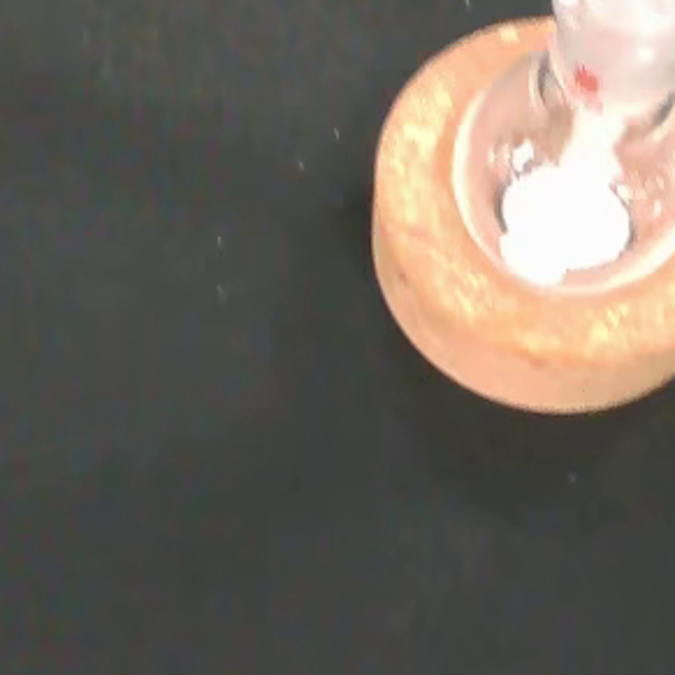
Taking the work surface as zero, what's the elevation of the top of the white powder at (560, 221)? 4.2cm
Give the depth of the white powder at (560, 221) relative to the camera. 27.3cm
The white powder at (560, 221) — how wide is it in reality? 2.4cm
